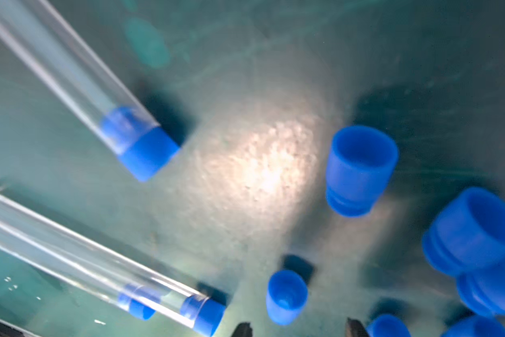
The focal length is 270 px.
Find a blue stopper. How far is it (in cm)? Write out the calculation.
Location: (363, 157)
Edges: (351, 217), (369, 127)
Span in pixels = √((369 - 351)² + (217 - 127)²) = 92 px
Actual span ≈ 2.0 cm
Depth = focal length · actual span / span in pixels = 270 · 2.0 / 92 = 5.9 cm
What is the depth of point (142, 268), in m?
0.15
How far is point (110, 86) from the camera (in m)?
0.08
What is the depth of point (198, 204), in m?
0.11
